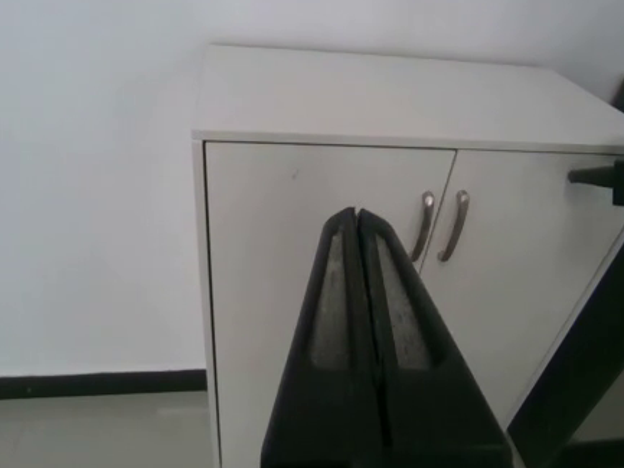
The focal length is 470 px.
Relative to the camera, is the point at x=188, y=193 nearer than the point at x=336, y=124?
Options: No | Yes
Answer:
No
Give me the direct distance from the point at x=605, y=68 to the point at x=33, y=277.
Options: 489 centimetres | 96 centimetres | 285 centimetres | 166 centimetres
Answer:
96 centimetres
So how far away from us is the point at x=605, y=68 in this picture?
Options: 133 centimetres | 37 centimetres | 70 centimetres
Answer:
70 centimetres
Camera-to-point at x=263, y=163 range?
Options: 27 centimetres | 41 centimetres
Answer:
41 centimetres
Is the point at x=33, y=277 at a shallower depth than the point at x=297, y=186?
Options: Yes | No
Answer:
No
